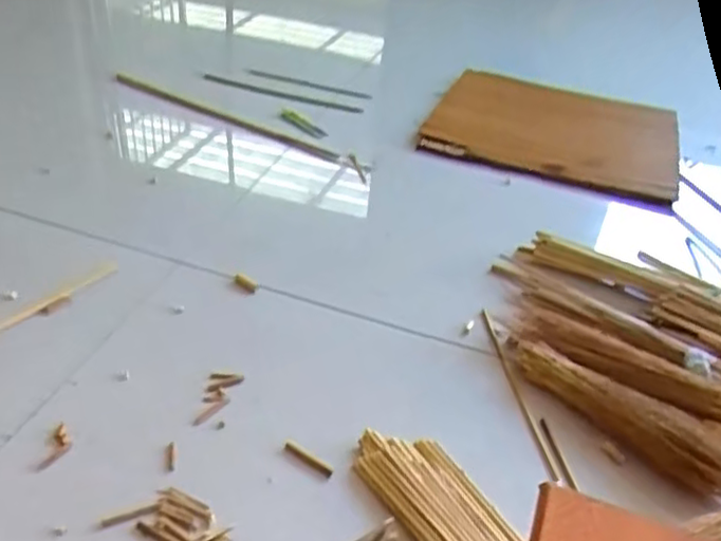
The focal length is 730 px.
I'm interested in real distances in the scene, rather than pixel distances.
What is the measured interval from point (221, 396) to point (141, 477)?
131 millimetres

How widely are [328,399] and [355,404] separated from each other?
0.035 metres

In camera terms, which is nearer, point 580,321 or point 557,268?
point 580,321

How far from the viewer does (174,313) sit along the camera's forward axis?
940mm

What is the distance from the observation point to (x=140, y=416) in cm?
80.2

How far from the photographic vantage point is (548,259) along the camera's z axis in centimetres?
108.5

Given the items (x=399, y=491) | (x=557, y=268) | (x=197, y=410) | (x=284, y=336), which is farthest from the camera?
(x=557, y=268)

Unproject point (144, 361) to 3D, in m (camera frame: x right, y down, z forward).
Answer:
(-0.258, 0.109, 0.867)

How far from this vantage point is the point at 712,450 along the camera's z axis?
0.778m

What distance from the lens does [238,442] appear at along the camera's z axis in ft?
2.596

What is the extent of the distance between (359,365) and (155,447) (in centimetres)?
26.9

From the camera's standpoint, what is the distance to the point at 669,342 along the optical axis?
3.069 ft

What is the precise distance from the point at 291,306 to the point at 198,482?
270mm

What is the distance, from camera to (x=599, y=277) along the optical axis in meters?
1.061

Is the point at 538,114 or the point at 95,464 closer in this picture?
the point at 95,464

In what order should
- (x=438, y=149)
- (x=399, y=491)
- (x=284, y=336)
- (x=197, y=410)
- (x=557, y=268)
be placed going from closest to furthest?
(x=399, y=491), (x=197, y=410), (x=284, y=336), (x=557, y=268), (x=438, y=149)

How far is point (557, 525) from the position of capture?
45.8cm

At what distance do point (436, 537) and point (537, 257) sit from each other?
0.513 meters

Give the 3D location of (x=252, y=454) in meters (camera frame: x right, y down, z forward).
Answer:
(-0.116, 0.198, 0.778)

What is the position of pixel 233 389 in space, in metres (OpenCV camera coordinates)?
(-0.149, 0.139, 0.850)

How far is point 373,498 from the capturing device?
29.13 inches

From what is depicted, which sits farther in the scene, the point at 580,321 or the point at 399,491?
the point at 580,321

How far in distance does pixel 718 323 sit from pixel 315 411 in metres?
0.543
